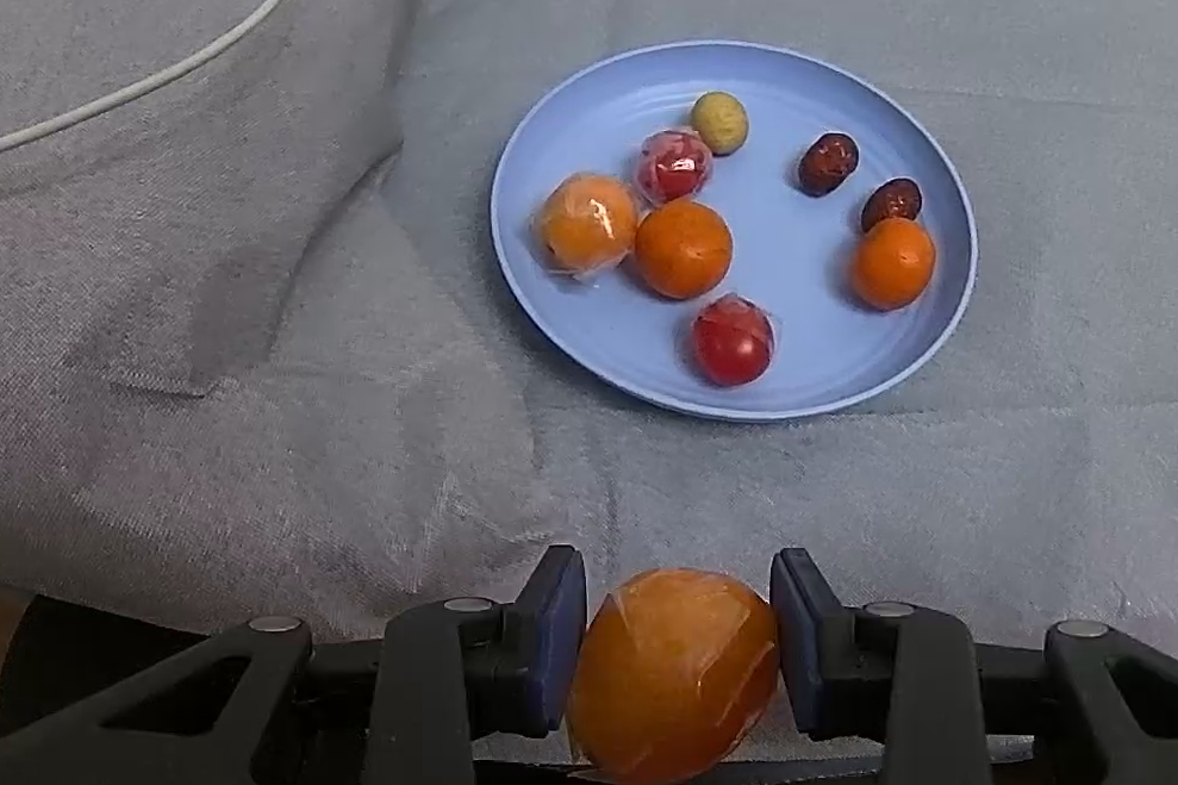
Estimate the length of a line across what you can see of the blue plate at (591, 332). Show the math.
Real size ≈ 20.0 cm
Edges: (490, 231), (976, 231)
Size in pixels = 976 - 490 = 486 px
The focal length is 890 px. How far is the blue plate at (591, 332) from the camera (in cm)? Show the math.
Depth = focal length × real size / size in pixels = 890 × 20.0 / 486 = 36.6 cm
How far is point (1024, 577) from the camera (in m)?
0.303
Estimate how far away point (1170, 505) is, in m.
0.318
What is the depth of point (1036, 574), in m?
0.304
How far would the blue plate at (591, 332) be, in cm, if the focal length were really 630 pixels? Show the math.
Depth = focal length × real size / size in pixels = 630 × 20.0 / 486 = 25.9 cm
